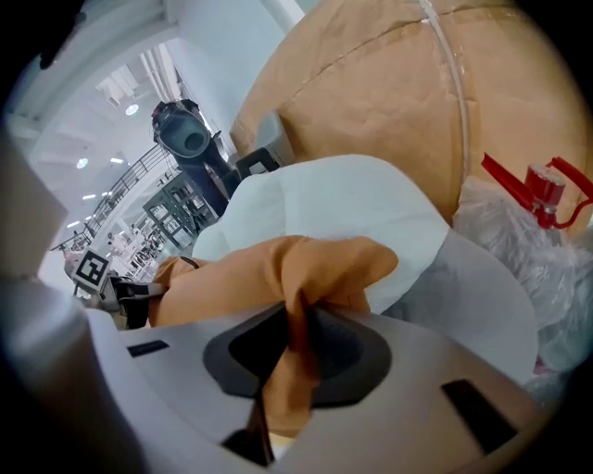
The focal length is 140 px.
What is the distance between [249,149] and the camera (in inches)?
41.22

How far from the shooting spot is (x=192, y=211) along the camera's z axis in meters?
1.761

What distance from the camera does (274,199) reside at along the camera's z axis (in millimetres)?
244

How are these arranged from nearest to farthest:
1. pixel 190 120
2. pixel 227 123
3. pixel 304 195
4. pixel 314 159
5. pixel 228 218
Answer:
pixel 304 195
pixel 228 218
pixel 314 159
pixel 190 120
pixel 227 123

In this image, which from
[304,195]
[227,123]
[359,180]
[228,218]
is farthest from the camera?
[227,123]

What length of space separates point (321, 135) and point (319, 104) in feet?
0.409

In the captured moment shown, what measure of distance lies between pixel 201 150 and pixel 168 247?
6.104 ft

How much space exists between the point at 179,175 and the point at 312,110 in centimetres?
192.6

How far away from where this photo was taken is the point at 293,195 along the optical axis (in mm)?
223

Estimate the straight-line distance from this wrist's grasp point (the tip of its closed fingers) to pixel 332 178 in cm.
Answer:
15.5

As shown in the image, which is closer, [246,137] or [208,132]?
[208,132]

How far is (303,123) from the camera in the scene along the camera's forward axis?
0.510m

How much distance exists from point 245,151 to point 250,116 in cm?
46.3

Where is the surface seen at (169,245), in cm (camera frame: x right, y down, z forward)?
(-208.0, 20.1, 179.1)

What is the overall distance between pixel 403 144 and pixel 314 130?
1.154 ft

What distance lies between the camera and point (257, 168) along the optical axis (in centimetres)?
42.3

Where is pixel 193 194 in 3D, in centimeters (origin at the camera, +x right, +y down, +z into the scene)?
(-143.3, -53.2, 162.7)

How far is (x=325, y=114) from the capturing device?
41.1 centimetres

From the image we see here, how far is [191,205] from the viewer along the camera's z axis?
182.6cm

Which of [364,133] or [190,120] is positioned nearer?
[364,133]

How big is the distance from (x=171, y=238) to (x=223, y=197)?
3.969 ft

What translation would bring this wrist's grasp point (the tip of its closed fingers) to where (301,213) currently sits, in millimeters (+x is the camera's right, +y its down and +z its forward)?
(14, -85, 110)

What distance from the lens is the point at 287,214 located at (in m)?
0.237

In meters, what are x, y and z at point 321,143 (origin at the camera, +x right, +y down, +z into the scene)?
(0.104, -0.377, 0.524)

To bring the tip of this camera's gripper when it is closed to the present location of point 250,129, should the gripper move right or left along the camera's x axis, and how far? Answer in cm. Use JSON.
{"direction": "left", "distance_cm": 32.4}

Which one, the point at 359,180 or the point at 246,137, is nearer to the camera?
the point at 359,180
